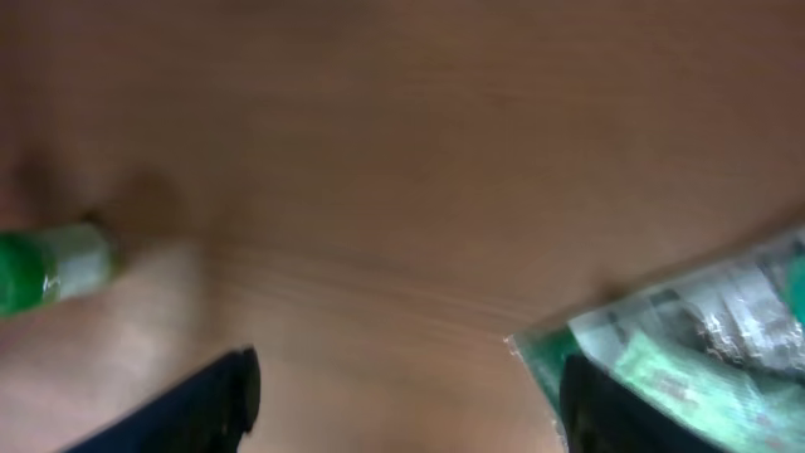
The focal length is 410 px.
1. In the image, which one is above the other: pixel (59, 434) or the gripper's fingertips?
The gripper's fingertips.
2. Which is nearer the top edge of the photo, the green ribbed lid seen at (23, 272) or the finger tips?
The green ribbed lid seen at (23, 272).
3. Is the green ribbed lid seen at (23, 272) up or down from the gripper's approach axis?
Down.
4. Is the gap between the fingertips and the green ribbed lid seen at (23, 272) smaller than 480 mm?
Yes.
